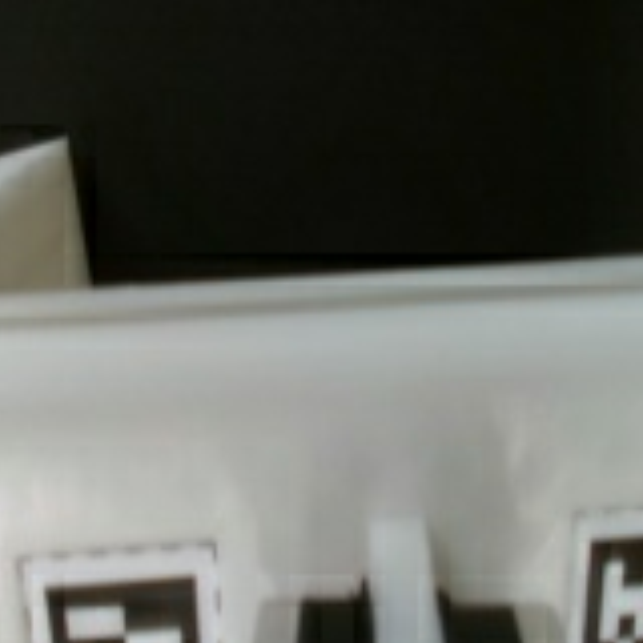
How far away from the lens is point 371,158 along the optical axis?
13.5 cm

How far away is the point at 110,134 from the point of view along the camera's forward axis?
135mm

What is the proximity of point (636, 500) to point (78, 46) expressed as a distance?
4.61 inches

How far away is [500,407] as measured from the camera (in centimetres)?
10.3

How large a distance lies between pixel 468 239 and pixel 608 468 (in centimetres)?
4.3

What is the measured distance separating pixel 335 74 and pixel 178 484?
5.7 cm

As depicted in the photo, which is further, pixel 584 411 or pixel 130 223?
pixel 130 223

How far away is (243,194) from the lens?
0.137m

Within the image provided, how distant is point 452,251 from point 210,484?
61mm

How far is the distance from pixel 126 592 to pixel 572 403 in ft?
0.253

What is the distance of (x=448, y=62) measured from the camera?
0.430ft

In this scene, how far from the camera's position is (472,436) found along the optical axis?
0.343 ft

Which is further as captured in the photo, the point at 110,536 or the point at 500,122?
the point at 500,122

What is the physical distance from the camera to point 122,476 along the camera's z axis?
0.348 feet

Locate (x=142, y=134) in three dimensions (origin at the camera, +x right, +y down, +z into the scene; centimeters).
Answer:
(-3.7, -2.2, 13.5)

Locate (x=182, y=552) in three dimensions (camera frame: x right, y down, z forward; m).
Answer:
(-0.023, 0.022, 0.109)

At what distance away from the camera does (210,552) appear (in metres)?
0.109

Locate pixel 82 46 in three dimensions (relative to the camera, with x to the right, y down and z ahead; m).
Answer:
(-0.048, -0.031, 0.132)

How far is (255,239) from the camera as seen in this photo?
13.8 cm

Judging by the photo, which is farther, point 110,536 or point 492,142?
point 492,142

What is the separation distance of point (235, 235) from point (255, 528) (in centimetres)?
4.3
